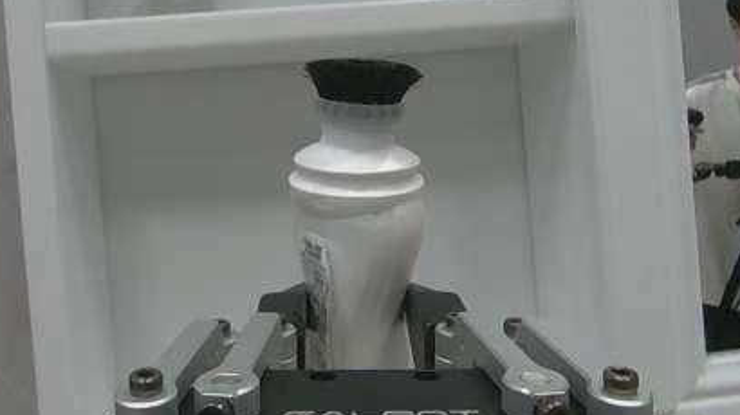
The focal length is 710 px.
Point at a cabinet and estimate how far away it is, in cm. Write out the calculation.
Location: (284, 35)
Endpoints: (14, 130), (681, 92)
Span in the image = sqrt((681 - 14)^2 + (130 - 92)^2) = 668 px
Real span: about 32.1 cm
Distance = focal length * real span / span in the image = 710 * 32.1 / 668 = 34.1 cm
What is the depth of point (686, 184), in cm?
34.5
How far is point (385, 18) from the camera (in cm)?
35.1
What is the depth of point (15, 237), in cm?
43.8
